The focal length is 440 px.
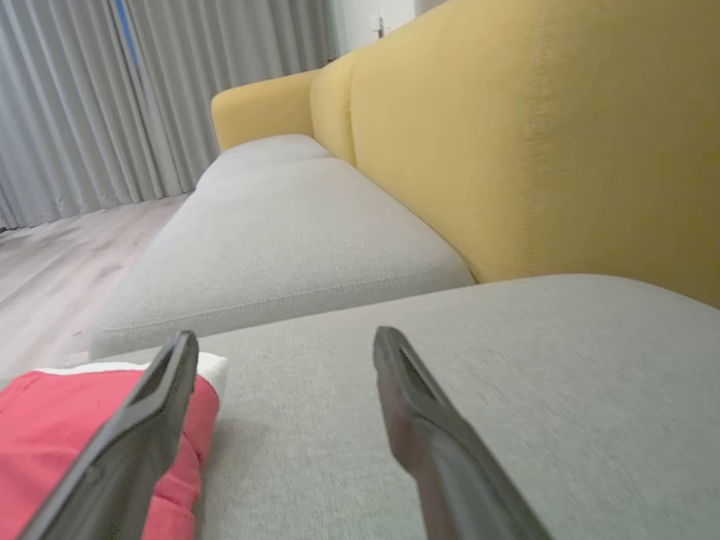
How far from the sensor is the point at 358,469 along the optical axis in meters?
0.235

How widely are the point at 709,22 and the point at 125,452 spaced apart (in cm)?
64.7

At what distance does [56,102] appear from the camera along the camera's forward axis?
10.033ft

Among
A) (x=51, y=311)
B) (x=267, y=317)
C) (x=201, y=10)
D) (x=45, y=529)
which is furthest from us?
(x=201, y=10)

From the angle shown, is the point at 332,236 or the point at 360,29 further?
the point at 360,29

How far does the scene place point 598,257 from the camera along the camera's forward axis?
58.2cm

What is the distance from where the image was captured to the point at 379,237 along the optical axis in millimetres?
685

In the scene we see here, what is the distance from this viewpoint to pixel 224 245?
701 millimetres

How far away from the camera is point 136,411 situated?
0.252 ft

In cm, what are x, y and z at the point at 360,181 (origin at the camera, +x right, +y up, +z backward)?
(-0.4, 20.5, -107.1)

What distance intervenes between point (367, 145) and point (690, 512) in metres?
1.206

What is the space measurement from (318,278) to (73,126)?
3477mm

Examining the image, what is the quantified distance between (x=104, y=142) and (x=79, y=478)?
12.603ft

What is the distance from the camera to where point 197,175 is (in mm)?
3429

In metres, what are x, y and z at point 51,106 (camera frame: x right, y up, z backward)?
(-2.310, 1.252, -3.054)

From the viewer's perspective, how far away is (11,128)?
302.3 cm

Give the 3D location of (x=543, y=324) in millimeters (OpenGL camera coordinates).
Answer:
(143, -44, -375)

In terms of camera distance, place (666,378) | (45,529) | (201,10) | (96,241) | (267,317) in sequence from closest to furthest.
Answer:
1. (45,529)
2. (666,378)
3. (267,317)
4. (96,241)
5. (201,10)

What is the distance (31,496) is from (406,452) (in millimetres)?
210

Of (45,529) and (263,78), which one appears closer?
(45,529)

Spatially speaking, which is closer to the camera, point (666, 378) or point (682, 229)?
point (666, 378)

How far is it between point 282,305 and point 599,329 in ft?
1.145

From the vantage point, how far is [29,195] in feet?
10.512
